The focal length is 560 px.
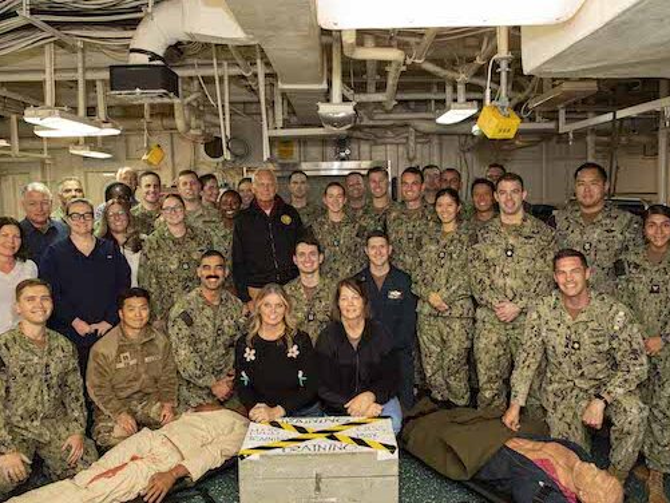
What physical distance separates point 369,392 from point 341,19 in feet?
7.26

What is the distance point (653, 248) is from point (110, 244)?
3.63m

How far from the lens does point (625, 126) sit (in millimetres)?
6594

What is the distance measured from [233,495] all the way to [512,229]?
2.45 m

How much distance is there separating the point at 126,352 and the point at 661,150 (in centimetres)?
480

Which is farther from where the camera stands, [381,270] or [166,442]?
[381,270]

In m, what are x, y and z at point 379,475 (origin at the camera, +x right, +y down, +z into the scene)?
(0.22, 1.11, 2.75)

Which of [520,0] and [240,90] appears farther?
[240,90]

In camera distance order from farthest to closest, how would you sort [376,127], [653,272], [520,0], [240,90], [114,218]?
[376,127], [240,90], [114,218], [653,272], [520,0]

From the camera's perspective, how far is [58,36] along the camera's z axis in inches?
155

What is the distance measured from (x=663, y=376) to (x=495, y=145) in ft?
17.3

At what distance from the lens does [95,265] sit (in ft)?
12.4

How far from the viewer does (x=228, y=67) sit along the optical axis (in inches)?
204

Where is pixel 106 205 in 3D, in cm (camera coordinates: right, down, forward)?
(-182, -37, 444)

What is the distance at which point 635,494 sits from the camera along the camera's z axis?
3.20 m

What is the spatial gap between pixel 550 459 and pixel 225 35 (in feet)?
9.68

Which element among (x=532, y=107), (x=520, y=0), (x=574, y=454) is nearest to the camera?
(x=520, y=0)

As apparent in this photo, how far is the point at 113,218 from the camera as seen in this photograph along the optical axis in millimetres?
4232

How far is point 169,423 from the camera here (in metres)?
3.47

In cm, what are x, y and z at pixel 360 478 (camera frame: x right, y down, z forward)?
(13, 112, 275)

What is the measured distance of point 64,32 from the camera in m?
3.84

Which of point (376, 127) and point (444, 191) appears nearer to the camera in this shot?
point (444, 191)

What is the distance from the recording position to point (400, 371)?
368cm
